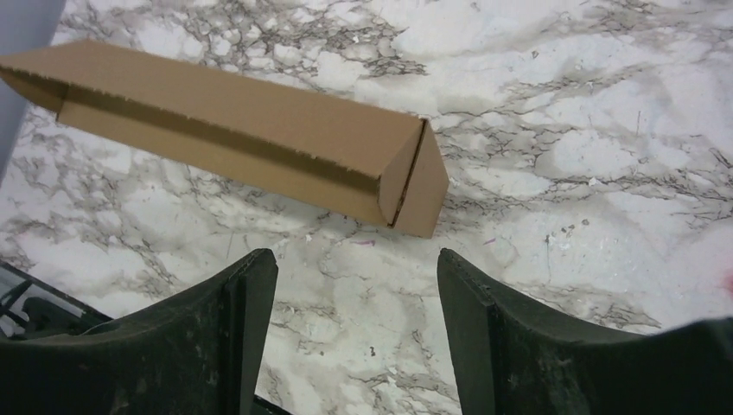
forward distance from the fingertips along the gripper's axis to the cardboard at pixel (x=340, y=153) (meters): 0.04
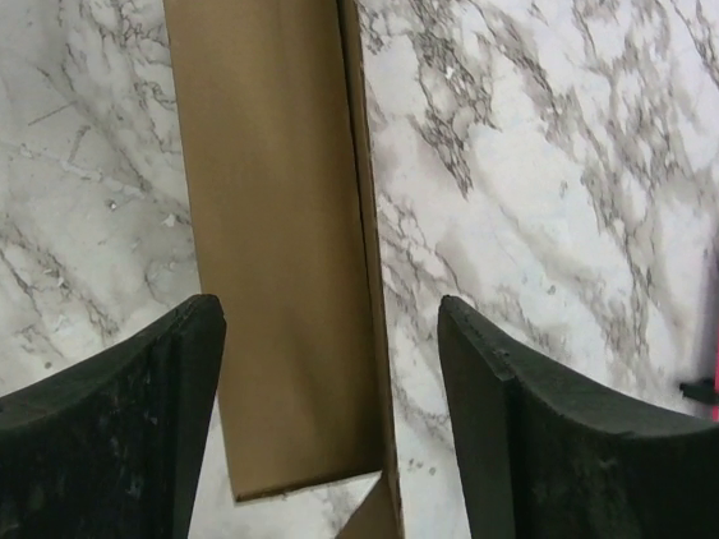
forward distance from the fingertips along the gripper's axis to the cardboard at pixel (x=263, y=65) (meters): 0.09
